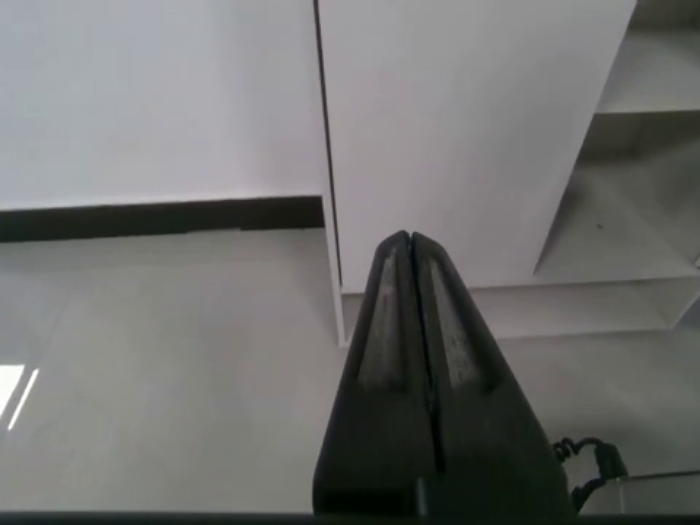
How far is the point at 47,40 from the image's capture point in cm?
55.2

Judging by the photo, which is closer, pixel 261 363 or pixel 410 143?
pixel 410 143

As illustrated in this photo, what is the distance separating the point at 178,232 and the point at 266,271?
169 millimetres

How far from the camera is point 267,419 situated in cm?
59.0

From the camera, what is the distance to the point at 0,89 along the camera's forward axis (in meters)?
0.59

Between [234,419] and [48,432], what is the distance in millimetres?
225

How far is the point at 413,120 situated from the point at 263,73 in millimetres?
267

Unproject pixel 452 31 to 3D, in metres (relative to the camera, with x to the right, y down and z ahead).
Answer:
(0.076, -0.170, 0.349)

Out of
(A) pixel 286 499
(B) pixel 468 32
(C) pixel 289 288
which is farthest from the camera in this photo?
(C) pixel 289 288

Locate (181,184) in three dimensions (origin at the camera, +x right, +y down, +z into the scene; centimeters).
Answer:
(-24.0, -11.2, 69.6)

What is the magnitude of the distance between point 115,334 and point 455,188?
527mm

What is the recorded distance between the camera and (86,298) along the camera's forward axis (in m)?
0.73

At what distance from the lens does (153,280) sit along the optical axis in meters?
0.74

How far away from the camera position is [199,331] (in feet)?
2.25

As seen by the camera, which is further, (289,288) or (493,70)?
(289,288)

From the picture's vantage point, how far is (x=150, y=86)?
588 millimetres

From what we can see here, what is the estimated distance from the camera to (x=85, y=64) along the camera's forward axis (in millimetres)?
570

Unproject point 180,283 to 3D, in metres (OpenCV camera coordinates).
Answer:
(-0.258, 0.032, 0.740)

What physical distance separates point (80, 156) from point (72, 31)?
0.16 meters

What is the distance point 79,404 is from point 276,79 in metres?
0.47

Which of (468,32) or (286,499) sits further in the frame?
(286,499)

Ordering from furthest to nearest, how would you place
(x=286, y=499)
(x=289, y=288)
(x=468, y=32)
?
(x=289, y=288)
(x=286, y=499)
(x=468, y=32)

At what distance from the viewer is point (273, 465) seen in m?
0.55
